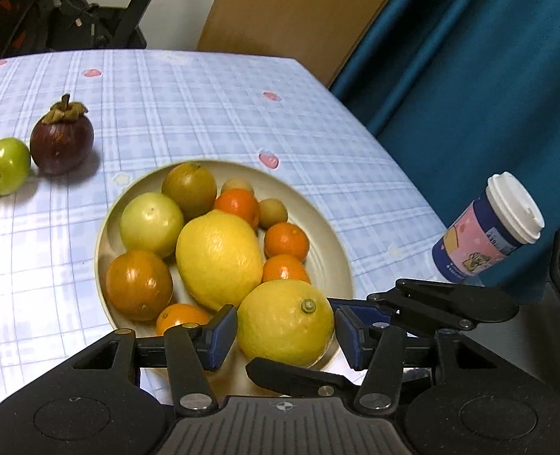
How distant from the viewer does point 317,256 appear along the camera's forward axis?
9.57 inches

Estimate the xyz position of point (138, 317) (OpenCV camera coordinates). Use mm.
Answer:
(-76, 47, 144)

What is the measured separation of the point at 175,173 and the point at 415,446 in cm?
19.8

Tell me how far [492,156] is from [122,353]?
1.626 ft

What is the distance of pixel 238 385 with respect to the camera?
15.3 cm

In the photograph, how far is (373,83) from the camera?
56.4 cm

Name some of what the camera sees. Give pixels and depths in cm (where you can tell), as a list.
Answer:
- lidded paper cup [491,229]: 24.3 cm
- cream plate [332,258]: 23.3 cm
- dark mangosteen [62,139]: 17.0 cm
- small green fruit [7,166]
- blue curtain [495,86]: 33.8 cm

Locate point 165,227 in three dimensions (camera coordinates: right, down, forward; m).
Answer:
(-0.066, -0.001, 0.165)

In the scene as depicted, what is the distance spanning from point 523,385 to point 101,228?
0.20m

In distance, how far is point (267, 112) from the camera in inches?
14.84

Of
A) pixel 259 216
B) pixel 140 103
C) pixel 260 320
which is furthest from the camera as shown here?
pixel 140 103

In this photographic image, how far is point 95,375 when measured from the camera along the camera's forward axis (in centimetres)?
6.1

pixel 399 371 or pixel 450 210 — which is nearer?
pixel 399 371

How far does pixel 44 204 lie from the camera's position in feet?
0.57

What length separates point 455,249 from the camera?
0.949 ft

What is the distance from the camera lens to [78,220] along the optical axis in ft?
0.60

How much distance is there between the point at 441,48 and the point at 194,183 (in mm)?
496

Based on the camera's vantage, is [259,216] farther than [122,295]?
Yes
